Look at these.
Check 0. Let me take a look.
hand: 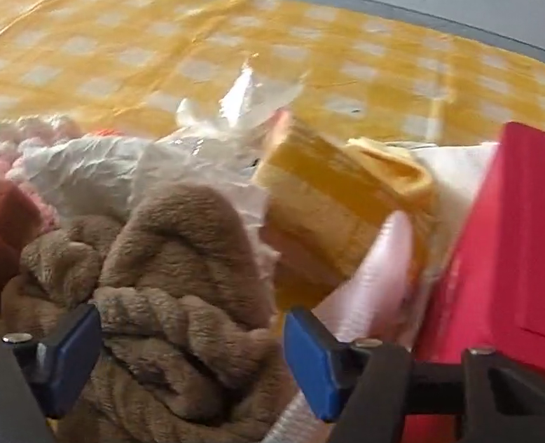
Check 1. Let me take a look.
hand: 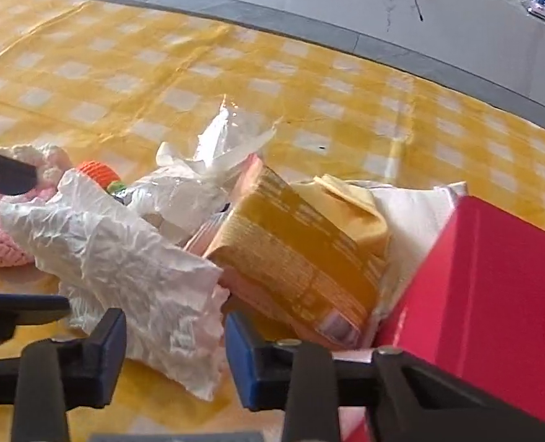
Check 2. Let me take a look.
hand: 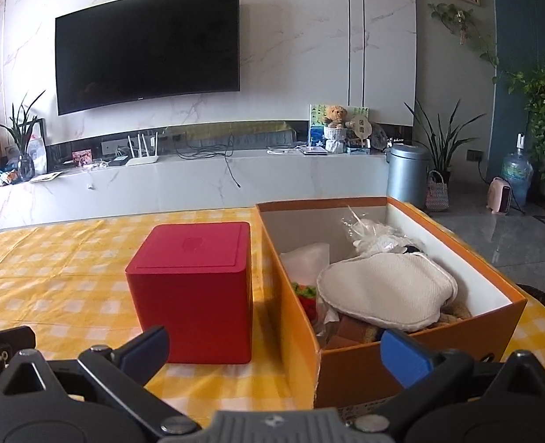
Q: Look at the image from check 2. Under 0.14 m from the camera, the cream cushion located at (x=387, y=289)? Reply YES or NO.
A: NO
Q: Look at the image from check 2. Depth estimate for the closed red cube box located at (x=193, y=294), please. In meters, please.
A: 0.292
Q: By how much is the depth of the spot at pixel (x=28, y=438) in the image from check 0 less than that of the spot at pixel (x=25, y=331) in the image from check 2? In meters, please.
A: 0.084
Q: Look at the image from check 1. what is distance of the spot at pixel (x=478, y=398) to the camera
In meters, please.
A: 0.073
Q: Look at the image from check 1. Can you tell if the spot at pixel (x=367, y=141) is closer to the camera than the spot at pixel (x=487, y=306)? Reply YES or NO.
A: NO
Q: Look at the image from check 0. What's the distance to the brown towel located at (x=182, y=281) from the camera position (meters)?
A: 0.182
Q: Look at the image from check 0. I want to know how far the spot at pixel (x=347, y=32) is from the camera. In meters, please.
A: 0.498
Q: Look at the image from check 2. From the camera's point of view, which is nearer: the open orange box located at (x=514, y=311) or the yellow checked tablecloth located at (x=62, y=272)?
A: open orange box
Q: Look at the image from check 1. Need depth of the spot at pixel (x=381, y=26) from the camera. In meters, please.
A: 1.532
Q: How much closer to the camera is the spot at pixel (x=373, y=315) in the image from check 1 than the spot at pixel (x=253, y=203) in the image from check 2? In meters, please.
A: 1.678
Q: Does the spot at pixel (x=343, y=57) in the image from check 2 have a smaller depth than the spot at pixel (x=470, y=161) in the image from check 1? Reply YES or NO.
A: NO
